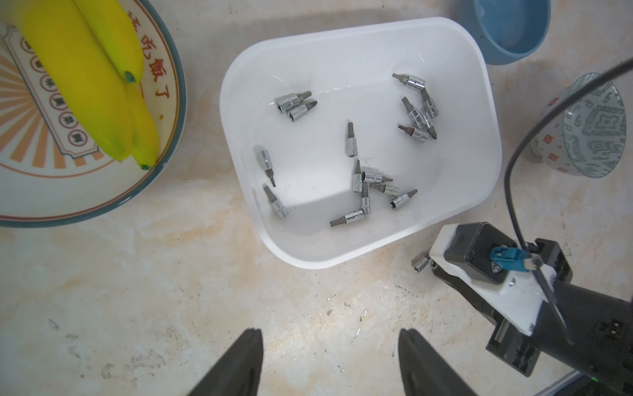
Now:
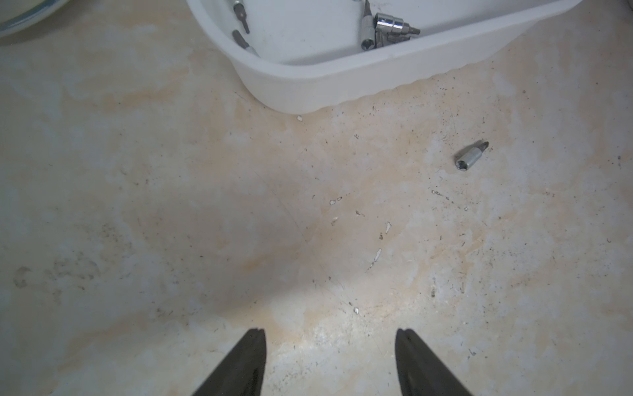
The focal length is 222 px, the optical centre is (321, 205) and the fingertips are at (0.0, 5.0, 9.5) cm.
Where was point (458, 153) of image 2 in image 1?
[414, 258]
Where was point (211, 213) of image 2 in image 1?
[245, 313]
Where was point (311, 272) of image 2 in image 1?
[313, 347]
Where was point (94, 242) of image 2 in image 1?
[161, 341]
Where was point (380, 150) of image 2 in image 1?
[363, 260]
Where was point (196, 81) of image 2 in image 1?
[235, 219]
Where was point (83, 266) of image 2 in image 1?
[153, 359]
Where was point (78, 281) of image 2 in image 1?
[149, 370]
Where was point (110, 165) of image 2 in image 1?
[171, 285]
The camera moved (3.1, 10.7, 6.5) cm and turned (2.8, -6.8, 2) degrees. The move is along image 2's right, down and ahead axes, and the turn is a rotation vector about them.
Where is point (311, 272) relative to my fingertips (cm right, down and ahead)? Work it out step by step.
In image 1: (313, 347)
Lens distortion: small, but non-square pixels can throw off triangulation
Depth: about 16.1 cm
Right of the camera: about -0.8 cm
Down from the camera: about 4.5 cm
Offset = (right, down, depth) - fingertips = (-0.8, 4.5, 16.1) - (0.0, 5.0, 9.5) = (-0.8, -0.5, 6.6) cm
Is that point where the fingertips would close? no
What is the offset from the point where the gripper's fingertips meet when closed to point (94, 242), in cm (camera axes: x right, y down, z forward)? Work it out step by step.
In image 1: (161, 341)
Lens distortion: small, but non-square pixels can throw off triangulation
Depth: about 14.2 cm
Right of the camera: about -14.6 cm
Down from the camera: about 2.2 cm
Offset = (right, down, depth) - fingertips = (-14.6, 2.2, 14.2) - (0.0, 5.0, 9.5) = (-14.6, -2.8, 4.7) cm
Is that point where the fingertips would close? no
